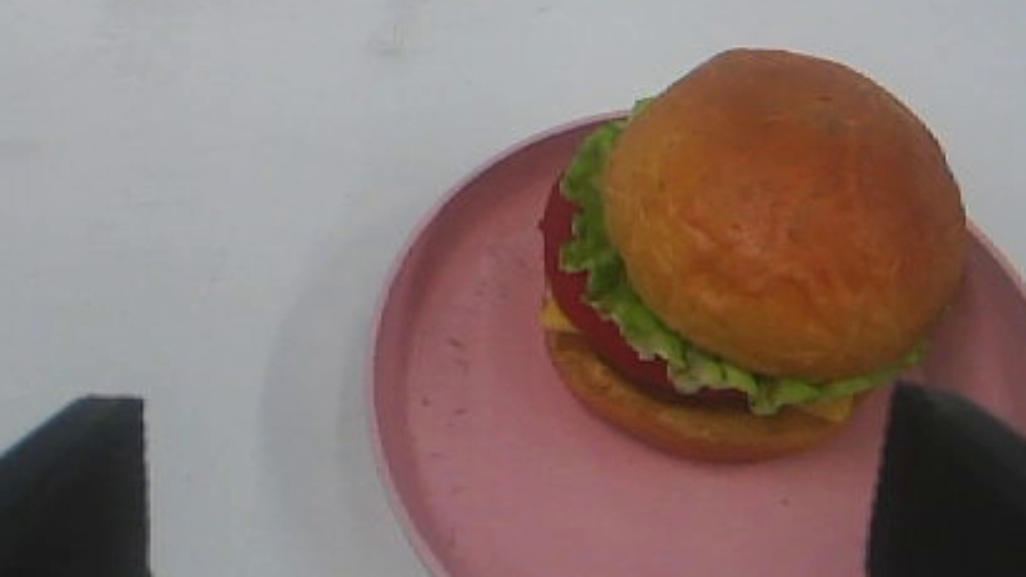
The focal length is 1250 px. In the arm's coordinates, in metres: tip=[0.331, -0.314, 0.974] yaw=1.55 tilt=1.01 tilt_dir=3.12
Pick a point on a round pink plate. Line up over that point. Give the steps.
Round pink plate: at (713, 568)
Spot straight below the gripper: below the image
Offset right in the image ~ 0.066 m
Offset up in the image ~ 0.073 m
Image right, in the arm's axes = (cos(yaw), sin(yaw)) = (cos(1.55), sin(1.55)) = (0.021, 1.000)
Image up, in the arm's axes = (-sin(yaw), cos(yaw)) = (-1.000, 0.021)
Move = offset right * image right + offset up * image up = 0.066 * (0.021, 1.000) + 0.073 * (-1.000, 0.021) = (-0.072, 0.068) m
New position = tip + move = (0.331, -0.314) + (-0.072, 0.068) = (0.259, -0.246) m
Distance to move = sqrt((-0.072)**2 + 0.068**2) = 0.099 m
Lined up before the move (within 0.02 m)? 0.099 >= 0.02, so no
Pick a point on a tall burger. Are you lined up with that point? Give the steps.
Tall burger: at (763, 252)
Spot straight below the gripper: below the image
Offset right in the image ~ 0.071 m
Offset up in the image ~ 0.127 m
Image right, in the arm's axes = (cos(yaw), sin(yaw)) = (cos(1.55), sin(1.55)) = (0.021, 1.000)
Image up, in the arm's axes = (-sin(yaw), cos(yaw)) = (-1.000, 0.021)
Move = offset right * image right + offset up * image up = 0.071 * (0.021, 1.000) + 0.127 * (-1.000, 0.021) = (-0.126, 0.074) m
New position = tip + move = (0.331, -0.314) + (-0.126, 0.074) = (0.205, -0.240) m
Distance to move = sqrt((-0.126)**2 + 0.074**2) = 0.146 m
Lined up (within 0.02 m)? 0.146 >= 0.02, so no
